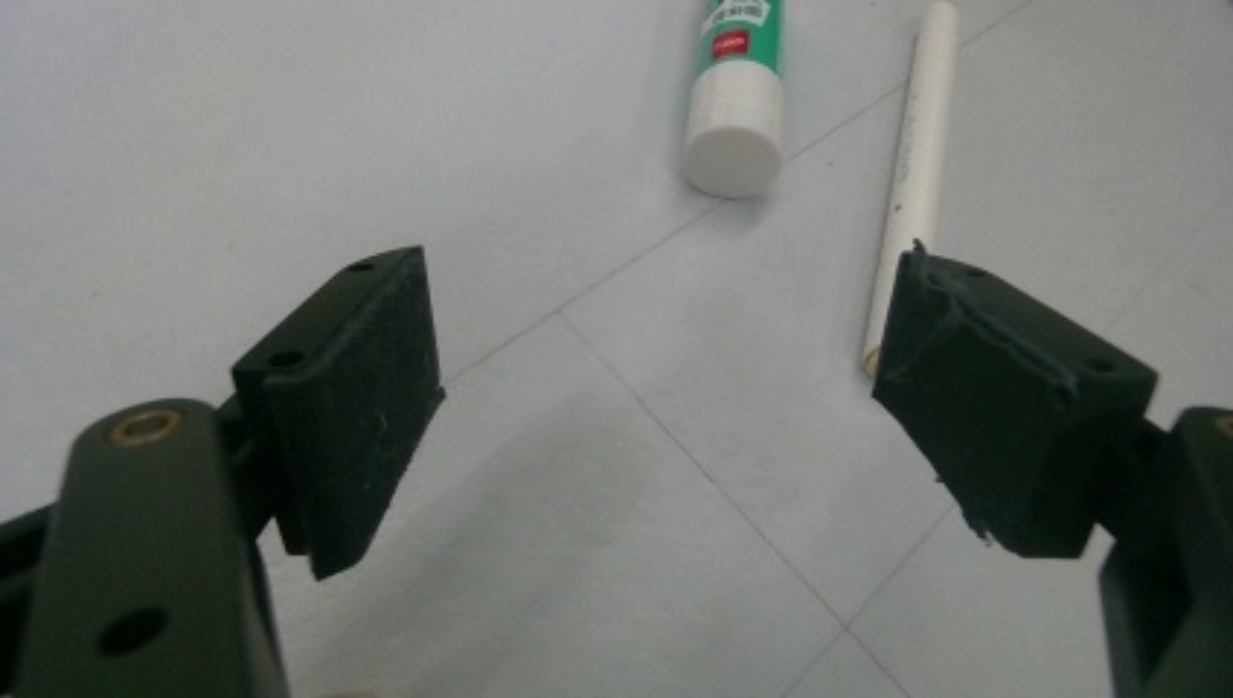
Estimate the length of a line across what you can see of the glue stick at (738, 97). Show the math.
Physical span ≈ 2.3 cm
Edges: (693, 95), (783, 100)
Span in pixels = √((783 - 693)² + (100 - 95)²) = 90 px
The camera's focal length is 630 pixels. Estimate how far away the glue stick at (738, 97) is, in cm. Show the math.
Depth = focal length · physical span / span in pixels = 630 · 2.3 / 90 = 16.1 cm
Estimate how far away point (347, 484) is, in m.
0.076
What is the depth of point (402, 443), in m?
0.094
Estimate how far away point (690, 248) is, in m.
0.165
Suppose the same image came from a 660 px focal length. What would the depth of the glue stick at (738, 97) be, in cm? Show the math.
Depth = focal length · physical span / span in pixels = 660 · 2.3 / 90 = 16.9 cm
